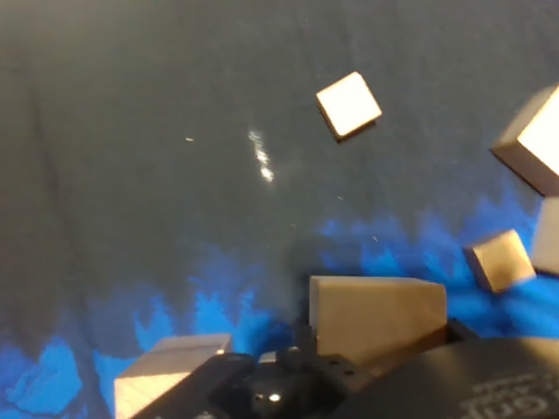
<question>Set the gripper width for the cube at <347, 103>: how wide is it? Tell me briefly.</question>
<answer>About 3.2 centimeters across.</answer>
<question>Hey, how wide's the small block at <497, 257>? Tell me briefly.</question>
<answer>3.6 centimeters wide.</answer>
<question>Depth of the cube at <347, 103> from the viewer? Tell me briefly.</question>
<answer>34.1 centimeters, roughly.</answer>
